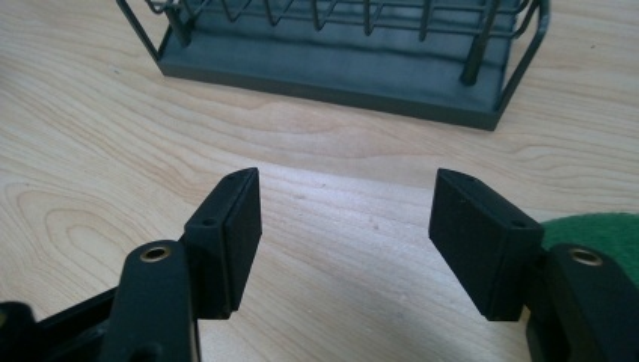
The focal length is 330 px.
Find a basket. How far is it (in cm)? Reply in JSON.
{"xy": [339, 61], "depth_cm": 20.0}
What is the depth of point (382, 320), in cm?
13.8
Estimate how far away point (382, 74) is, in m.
0.192
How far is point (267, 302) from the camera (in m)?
0.148
